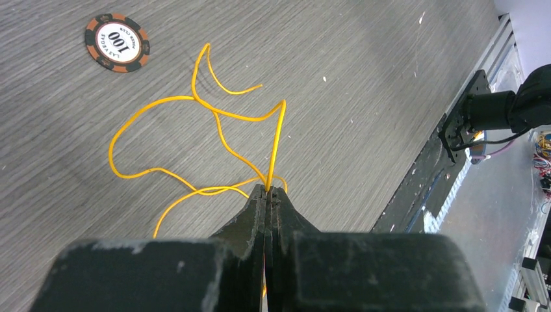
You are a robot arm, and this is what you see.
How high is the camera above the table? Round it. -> 23cm
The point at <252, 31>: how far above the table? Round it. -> 0cm
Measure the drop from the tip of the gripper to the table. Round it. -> 10cm
